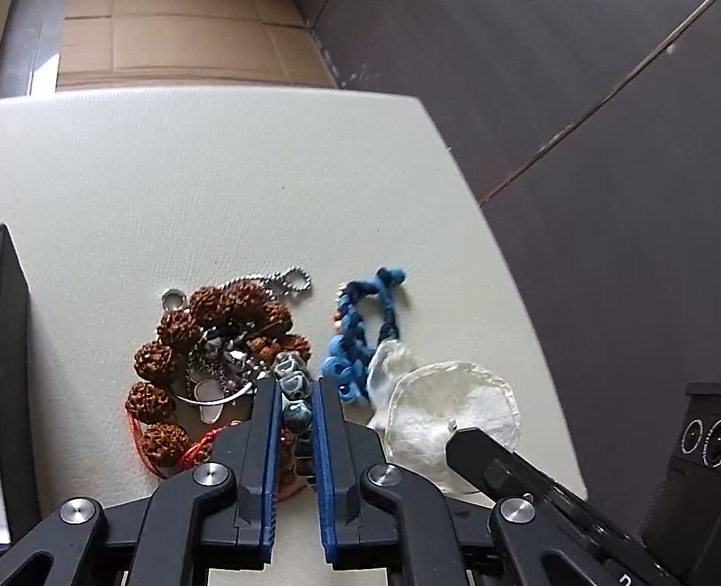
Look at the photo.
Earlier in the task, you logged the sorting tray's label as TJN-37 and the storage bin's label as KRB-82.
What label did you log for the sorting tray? TJN-37
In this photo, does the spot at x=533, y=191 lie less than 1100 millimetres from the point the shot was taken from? yes
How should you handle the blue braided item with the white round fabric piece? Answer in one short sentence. Grip it gently so the soft white fabric doesn't tear or crease.
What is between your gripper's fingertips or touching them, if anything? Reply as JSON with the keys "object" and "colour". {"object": "beads", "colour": "grey-green"}
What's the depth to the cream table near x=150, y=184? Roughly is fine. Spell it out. two hundred nine millimetres
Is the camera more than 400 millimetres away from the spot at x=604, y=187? yes
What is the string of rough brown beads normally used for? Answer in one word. Jewelry
